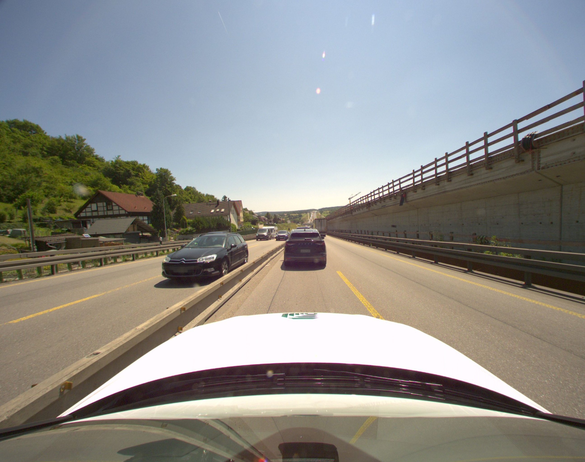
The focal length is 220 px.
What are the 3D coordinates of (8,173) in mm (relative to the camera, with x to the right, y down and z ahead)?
(-48994, -9463, 37174)

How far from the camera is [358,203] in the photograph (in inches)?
1299

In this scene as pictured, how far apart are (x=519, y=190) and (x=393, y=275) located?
318 inches

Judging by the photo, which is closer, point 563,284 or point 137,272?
point 563,284

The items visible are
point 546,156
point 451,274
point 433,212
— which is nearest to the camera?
point 451,274

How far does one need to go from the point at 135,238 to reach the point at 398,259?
37.2 metres

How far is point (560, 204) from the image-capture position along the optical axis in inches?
331

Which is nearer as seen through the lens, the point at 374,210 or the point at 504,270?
the point at 504,270

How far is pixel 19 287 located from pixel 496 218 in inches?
748

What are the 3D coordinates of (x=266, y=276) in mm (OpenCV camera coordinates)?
(-1016, 1551, 7320)

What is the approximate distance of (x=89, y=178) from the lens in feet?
193

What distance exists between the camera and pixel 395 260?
10536 millimetres

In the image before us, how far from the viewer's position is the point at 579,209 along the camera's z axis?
25.7ft

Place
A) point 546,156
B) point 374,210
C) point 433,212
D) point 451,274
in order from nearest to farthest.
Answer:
point 451,274 < point 546,156 < point 433,212 < point 374,210

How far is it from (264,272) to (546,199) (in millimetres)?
11667

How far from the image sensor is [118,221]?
3228cm

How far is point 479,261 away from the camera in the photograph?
6954 mm

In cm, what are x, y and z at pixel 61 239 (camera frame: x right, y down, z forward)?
(-2397, 92, 2226)

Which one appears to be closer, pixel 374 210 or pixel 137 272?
pixel 137 272

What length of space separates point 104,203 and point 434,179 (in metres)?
49.7

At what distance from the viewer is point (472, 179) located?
37.0ft

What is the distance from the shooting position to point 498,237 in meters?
9.13

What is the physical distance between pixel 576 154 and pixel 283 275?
10222 millimetres
